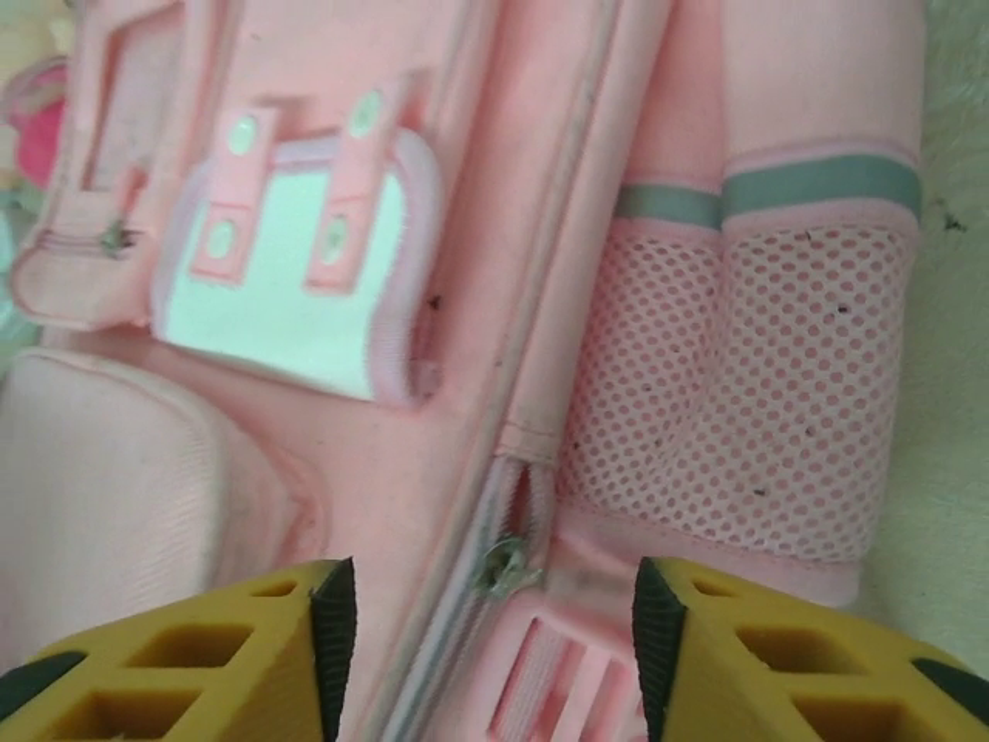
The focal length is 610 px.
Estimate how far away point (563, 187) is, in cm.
13.5
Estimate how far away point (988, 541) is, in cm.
13.7
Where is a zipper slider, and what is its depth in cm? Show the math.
Position in the image: (506, 572)
Endpoints: (476, 587), (527, 558)
Size in the image = √((527 - 476)² + (587 - 558)²) = 59 px
Actual size ≈ 1.3 cm
Distance from the camera = focal length · actual size / size in the image = 610 · 1.3 / 59 = 13.4 cm
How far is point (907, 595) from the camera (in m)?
0.144
